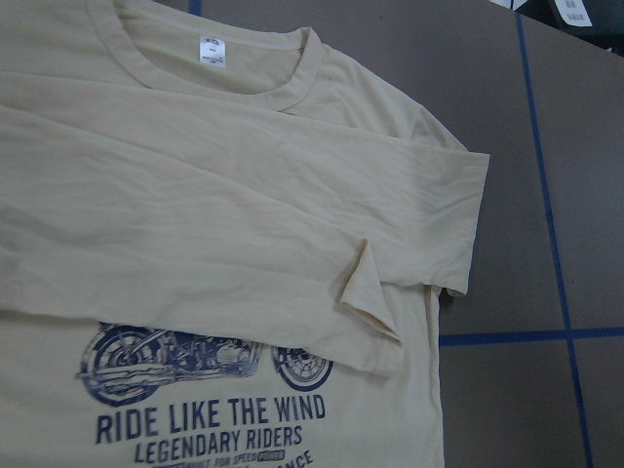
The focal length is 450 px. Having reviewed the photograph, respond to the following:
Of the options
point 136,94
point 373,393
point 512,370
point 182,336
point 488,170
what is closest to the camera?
point 182,336

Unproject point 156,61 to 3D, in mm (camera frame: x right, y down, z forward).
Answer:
(-116, -130, 338)

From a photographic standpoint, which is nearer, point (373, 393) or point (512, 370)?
point (373, 393)

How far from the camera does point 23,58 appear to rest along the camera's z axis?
296 mm

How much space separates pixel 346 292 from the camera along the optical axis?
14.15 inches

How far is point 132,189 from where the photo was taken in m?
0.308

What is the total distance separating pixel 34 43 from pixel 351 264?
0.276m

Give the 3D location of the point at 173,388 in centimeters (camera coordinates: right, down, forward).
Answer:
(-9.0, 9.8, 29.2)

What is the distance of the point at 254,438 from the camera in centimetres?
30.8

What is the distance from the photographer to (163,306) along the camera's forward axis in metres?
0.300

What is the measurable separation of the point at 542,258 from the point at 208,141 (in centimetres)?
37.1

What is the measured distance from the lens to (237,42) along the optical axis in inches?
14.72

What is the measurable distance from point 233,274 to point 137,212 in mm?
78

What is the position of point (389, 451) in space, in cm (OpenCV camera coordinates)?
(6.0, 16.9, 35.5)

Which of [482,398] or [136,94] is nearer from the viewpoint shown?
[136,94]

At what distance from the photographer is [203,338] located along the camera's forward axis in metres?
0.312

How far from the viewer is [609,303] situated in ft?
1.730

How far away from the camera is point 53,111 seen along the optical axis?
0.297 meters

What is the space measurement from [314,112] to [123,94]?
154 millimetres

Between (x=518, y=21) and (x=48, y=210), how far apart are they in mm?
567

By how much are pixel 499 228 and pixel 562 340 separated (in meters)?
0.137

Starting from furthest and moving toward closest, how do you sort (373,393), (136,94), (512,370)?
(512,370), (373,393), (136,94)

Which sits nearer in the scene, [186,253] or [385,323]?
[186,253]
